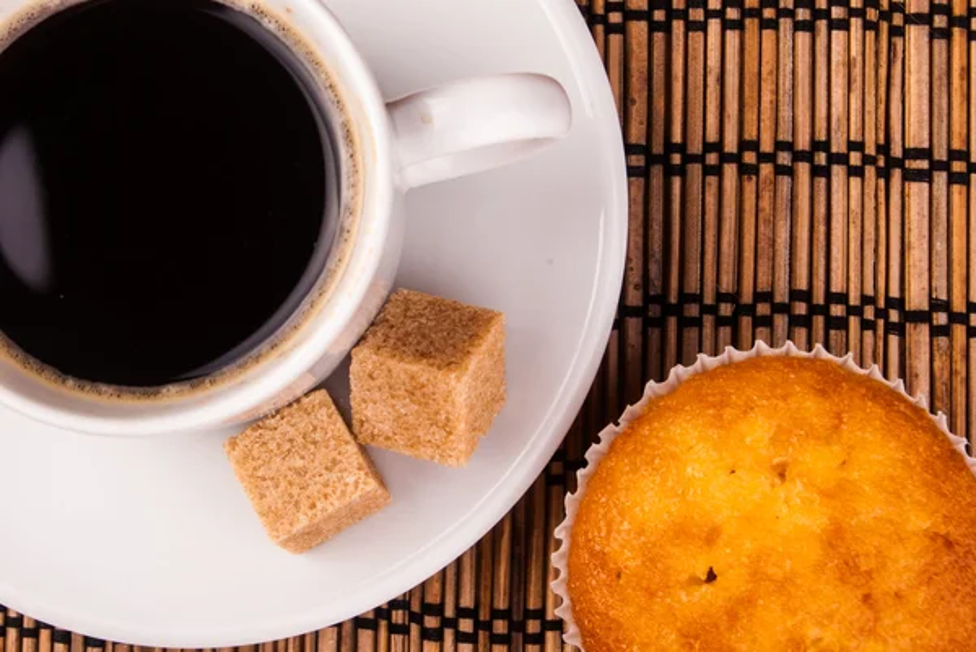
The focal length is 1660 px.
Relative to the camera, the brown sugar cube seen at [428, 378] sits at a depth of 240 mm.
